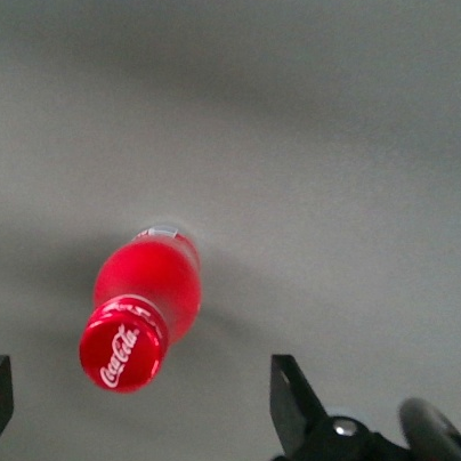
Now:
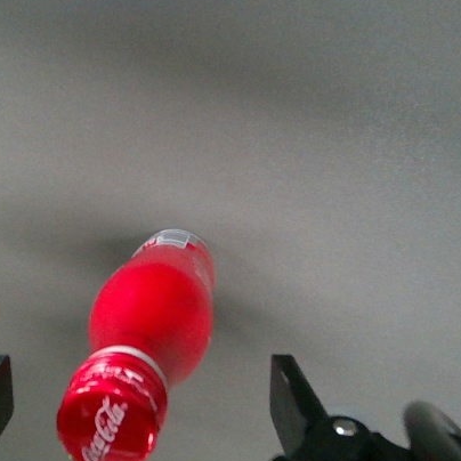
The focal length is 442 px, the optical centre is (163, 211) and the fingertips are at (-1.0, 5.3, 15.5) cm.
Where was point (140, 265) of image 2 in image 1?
[138, 244]
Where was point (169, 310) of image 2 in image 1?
[166, 276]
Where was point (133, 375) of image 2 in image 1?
[142, 311]
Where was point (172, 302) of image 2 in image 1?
[168, 271]
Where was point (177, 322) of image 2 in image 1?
[173, 286]
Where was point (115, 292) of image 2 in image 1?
[119, 262]
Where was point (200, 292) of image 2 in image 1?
[190, 269]
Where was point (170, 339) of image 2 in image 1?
[168, 298]
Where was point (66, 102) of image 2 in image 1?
[65, 109]
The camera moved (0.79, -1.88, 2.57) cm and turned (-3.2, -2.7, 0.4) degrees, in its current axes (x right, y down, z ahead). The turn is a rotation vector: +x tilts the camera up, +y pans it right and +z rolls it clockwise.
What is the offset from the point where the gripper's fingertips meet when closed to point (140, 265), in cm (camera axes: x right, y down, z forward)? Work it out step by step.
Same point in image 1: (138, 244)
Lens distortion: small
Corrected for the turn = (138, 244) rotated by (3.2, 2.7, -0.4) degrees = (159, 219)
Parallax in y = 219 - 265 = -46 px
Pixels from centre = 219 - 211 = 8 px
Depth = (focal length * move down - pixels from centre * move ahead) / parallax = (442 * (-1.88) - 8 * 2.57) / (-46) = (-830.96 - 20.56) / (-46) = -851.52 / (-46) = 18.5 cm
Right of the camera = (x - centre x) * depth / focal length = (140 - 163) * 18.5 / 442 = -1.0 cm
Down from the camera = (y - centre y) * depth / focal length = (265 - 211) * 18.5 / 442 = 2.3 cm
From the fingertips = (right, down, depth) - fingertips = (-1.0, 2.3, 18.5) - (-1.0, 5.3, 15.5) = (0.0, -3.0, 3.0) cm
Between the fingers? no
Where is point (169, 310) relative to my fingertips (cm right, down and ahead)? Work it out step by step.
Same point in image 1: (166, 276)
Lens distortion: small
Corrected for the turn = (166, 276) rotated by (3.2, 2.7, -0.4) degrees = (187, 251)
Parallax in y = 251 - 310 = -59 px
Pixels from centre = 251 - 211 = 40 px
Depth = (focal length * move down - pixels from centre * move ahead) / parallax = (442 * (-1.88) - 40 * 2.57) / (-59) = (-830.96 - 102.8) / (-59) = -933.76 / (-59) = 15.8 cm
Right of the camera = (x - centre x) * depth / focal length = (169 - 163) * 15.8 / 442 = 0.2 cm
Down from the camera = (y - centre y) * depth / focal length = (310 - 211) * 15.8 / 442 = 3.5 cm
From the fingertips = (right, down, depth) - fingertips = (0.2, 3.5, 15.8) - (-1.0, 5.3, 15.5) = (1.2, -1.8, 0.3) cm
Between the fingers? maybe
